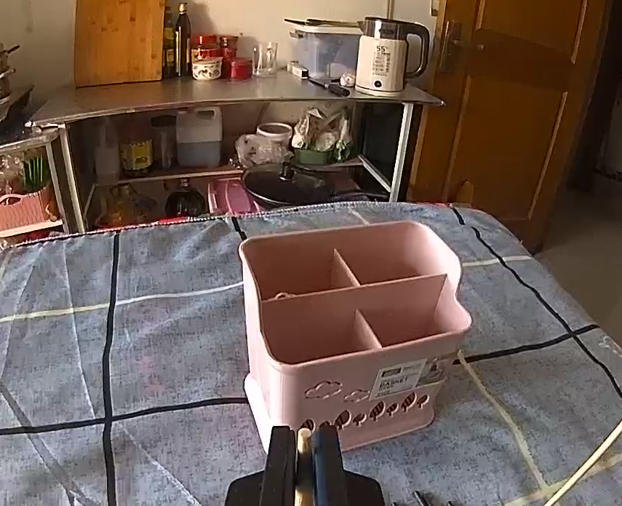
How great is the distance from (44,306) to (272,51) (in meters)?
1.298

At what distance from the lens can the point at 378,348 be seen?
0.270 meters

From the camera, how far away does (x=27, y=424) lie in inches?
12.00

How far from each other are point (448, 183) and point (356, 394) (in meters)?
1.472

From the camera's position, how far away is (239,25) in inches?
56.60

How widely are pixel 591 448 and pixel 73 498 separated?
17.40 inches

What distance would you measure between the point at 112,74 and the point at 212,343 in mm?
1293

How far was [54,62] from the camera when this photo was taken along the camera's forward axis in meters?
1.289

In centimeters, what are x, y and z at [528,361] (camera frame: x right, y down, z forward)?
(22.8, 10.6, 41.7)

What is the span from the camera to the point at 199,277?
49.0 centimetres

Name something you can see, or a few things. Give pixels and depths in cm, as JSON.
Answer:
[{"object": "table", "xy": [36, 368], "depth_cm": 35.8}]

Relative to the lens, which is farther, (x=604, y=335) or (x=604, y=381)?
(x=604, y=335)

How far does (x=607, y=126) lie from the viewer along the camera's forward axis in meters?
2.744

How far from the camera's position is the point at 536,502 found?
281 millimetres

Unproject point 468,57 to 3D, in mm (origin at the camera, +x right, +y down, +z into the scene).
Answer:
(528, -681, 1361)

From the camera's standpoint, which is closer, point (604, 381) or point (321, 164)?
point (604, 381)

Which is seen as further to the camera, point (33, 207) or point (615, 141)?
point (615, 141)

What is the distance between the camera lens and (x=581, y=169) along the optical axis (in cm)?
285.8
